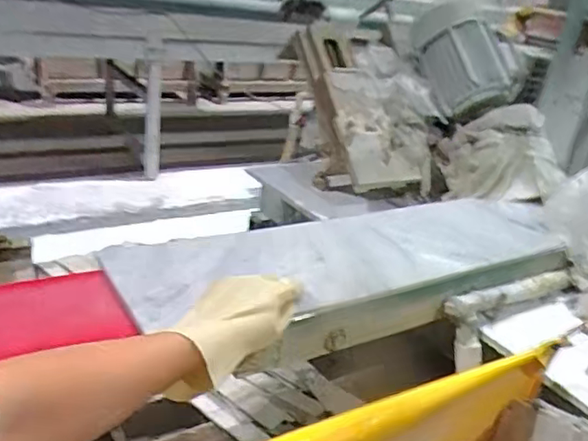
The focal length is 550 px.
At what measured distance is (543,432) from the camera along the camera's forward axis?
637 millimetres

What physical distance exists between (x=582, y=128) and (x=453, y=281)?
156.5 centimetres

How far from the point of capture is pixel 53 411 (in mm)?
355

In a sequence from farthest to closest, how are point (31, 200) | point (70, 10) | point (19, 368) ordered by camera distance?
point (31, 200) > point (70, 10) > point (19, 368)

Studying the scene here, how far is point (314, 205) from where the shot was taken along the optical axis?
45.10 inches

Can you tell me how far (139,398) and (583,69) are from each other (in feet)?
6.266

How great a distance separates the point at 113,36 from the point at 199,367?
1.805 metres

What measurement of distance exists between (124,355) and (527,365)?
42.9cm

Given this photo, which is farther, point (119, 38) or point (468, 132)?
point (119, 38)

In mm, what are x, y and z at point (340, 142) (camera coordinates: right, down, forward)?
(94, -158, 1127)

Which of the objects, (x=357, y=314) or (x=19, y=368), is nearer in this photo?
(x=19, y=368)

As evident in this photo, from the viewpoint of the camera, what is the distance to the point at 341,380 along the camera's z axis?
99.7 cm

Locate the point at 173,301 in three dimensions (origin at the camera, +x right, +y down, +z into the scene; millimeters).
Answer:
(-127, 85, 585)

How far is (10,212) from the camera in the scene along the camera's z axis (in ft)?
7.605

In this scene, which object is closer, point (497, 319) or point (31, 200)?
point (497, 319)

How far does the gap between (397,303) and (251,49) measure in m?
2.272

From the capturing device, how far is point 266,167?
1.430 meters

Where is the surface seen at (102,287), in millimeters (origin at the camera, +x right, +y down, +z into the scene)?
(-199, 69, 574)

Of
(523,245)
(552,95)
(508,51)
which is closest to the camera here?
(523,245)

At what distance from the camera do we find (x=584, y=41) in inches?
69.17

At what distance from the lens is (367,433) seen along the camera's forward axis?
53.1cm

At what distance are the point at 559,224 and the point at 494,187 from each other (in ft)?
0.564

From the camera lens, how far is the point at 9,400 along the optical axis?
13.21 inches
